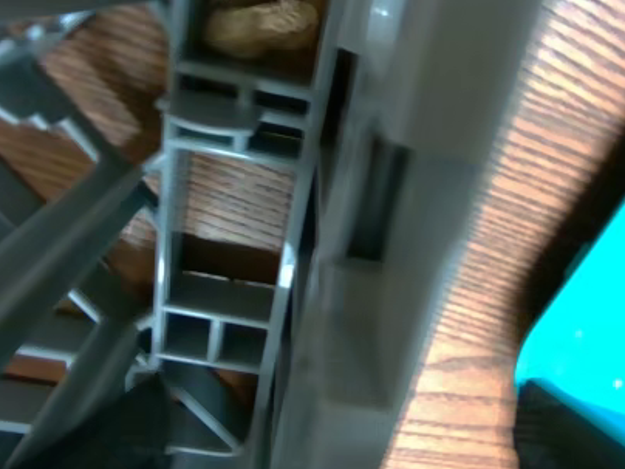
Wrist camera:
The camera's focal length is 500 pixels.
(1) Not the pixel distance, the real one: how far is point (x=616, y=324) from point (x=526, y=106)? (in cm) Roughly is fine. Write numbers in words.
Solution: Nine centimetres.
(2) What's the depth of point (x=16, y=215) in this frame? (in cm) Roughly is fine. Write numbers in words.
Solution: Fifteen centimetres.
(3) Of point (x=248, y=71) and point (x=614, y=376), which has the smaller depth?
Solution: Point (x=248, y=71).
(4) Which is the more faraway one, point (x=616, y=324) or point (x=14, y=99)?
Solution: Point (x=616, y=324).
(5) If you measured from the camera, would point (x=526, y=106) or point (x=225, y=426) be closer?
Solution: Point (x=526, y=106).
(6) Please determine how far apart point (x=225, y=426) and point (x=248, y=71) are. (in cm) Roughly is fine. Write numbers in words.
Solution: Twelve centimetres.
(7) Give an estimate of the distance between point (x=614, y=376) and point (x=14, y=99). (in cm) Roughly is fine. Write numbers in words.
Solution: Twenty-one centimetres.
